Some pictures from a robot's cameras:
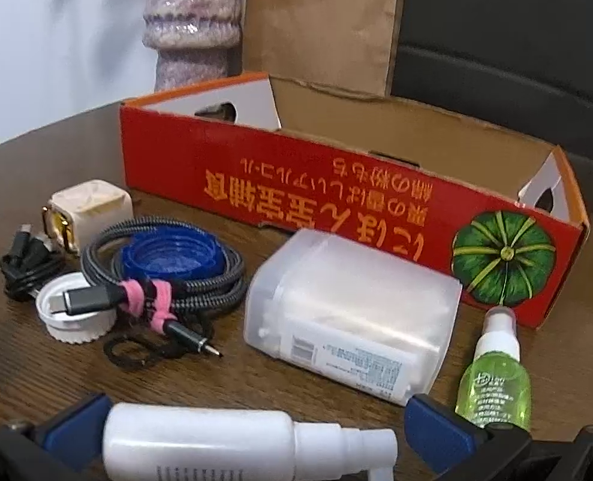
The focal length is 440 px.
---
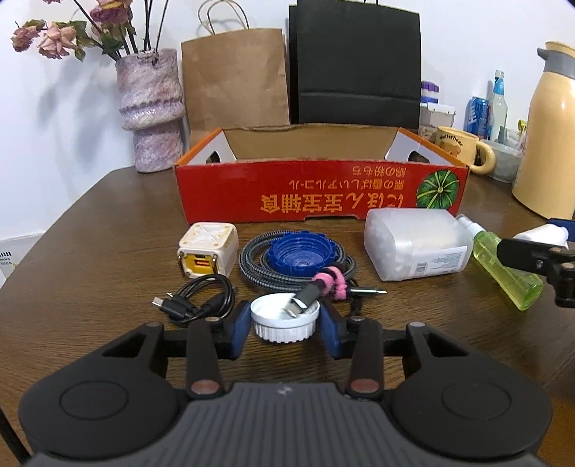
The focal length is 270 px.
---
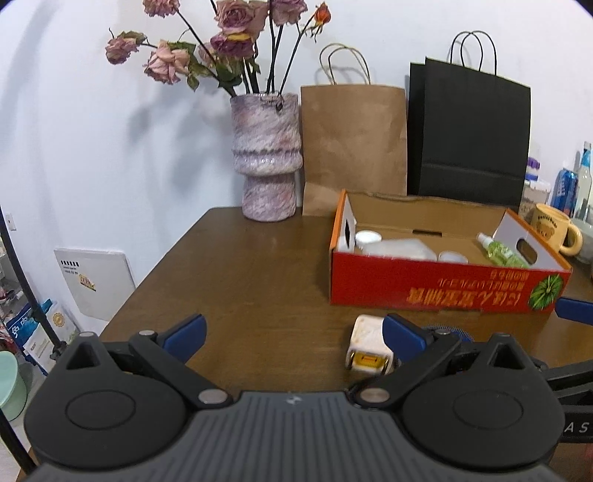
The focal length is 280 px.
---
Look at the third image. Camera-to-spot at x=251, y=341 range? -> Approx. 26.6 centimetres.
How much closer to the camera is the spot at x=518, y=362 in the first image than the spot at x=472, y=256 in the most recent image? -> 22.7 centimetres.
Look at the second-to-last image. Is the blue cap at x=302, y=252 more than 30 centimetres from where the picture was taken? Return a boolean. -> False
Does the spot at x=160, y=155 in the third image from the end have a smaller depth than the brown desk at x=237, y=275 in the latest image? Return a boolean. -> True
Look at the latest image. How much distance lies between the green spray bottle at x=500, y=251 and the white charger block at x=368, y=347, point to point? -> Approx. 31.3 centimetres.
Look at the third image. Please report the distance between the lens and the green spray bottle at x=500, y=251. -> Approx. 35.4 centimetres.
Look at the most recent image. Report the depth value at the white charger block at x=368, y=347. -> Approx. 21.4 centimetres.
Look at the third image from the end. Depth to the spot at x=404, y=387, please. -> Approx. 16.6 centimetres.
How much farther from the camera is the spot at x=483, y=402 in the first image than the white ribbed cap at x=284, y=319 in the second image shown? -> 2.1 centimetres.
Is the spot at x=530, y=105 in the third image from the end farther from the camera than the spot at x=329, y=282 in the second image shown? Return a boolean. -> True
